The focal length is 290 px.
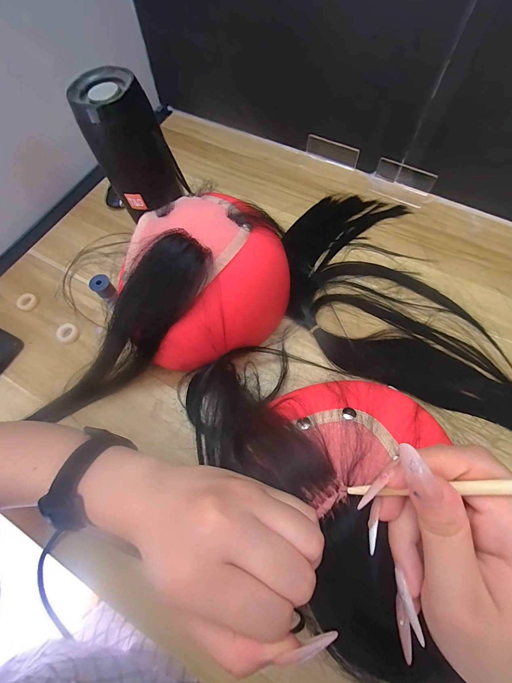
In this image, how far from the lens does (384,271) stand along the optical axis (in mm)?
378

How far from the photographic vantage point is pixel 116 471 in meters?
0.201

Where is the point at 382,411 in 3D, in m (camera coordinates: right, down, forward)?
(0.086, 0.047, 0.201)

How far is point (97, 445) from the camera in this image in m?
0.225

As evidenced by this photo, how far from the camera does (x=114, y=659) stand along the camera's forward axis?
0.785ft

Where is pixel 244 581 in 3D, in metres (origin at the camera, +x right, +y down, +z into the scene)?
(-0.005, 0.104, 0.127)

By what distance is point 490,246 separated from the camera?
0.391 metres

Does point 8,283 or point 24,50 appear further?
point 8,283

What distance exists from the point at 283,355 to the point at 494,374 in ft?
0.752

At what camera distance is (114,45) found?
16.29 inches

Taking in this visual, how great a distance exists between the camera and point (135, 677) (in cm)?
23.4

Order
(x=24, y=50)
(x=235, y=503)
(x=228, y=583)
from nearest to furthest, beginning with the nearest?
(x=228, y=583) < (x=235, y=503) < (x=24, y=50)

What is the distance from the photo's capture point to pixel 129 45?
431 mm

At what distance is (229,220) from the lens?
0.263 metres

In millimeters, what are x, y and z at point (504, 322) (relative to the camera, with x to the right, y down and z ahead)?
(289, -22, 343)

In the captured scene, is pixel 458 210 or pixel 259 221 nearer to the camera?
pixel 259 221

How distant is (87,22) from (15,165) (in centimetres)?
20.4

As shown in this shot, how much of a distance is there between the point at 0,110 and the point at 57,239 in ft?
0.497

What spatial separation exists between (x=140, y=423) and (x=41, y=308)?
214 mm

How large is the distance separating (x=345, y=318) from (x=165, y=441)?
244mm

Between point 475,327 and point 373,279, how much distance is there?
0.414ft

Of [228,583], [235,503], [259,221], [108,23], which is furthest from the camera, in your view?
[108,23]
